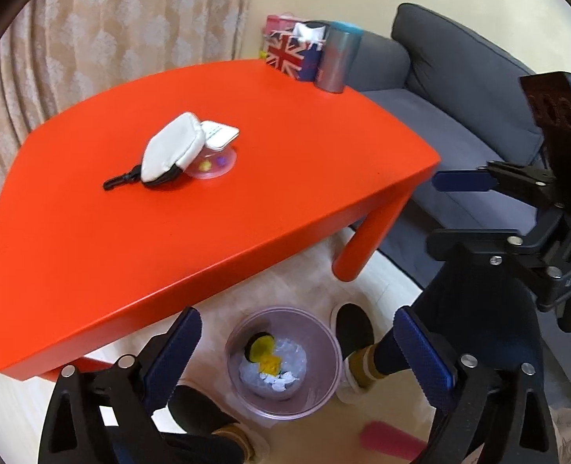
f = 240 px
<question>Looking at this photo, what's the depth of the point at (215, 150)? Round it.</question>
<answer>It's about 22 centimeters away.</answer>
<question>Can you tell how far the point at (235, 250) is from the camera? Round it.</question>
<answer>Depth: 19 centimeters.</answer>
<question>How far apart, point to point, are the point at (358, 278) and the point at (161, 145)? Round it.</question>
<answer>About 68 centimeters, straight-line.</answer>
<question>What distance is the point at (419, 191) from the camera at? Round it.</question>
<answer>It's 54 centimeters away.</answer>
<question>The point at (235, 250) from the point at (217, 44), distance? Round it.</question>
<answer>About 143 centimeters apart.</answer>
<question>How far is the point at (306, 407) from me, looking through this camera? Round it.</question>
<answer>Its depth is about 35 centimeters.</answer>
<question>How much distance separates the camera from the point at (217, 44)? Round it.</question>
<answer>Its depth is about 103 centimeters.</answer>
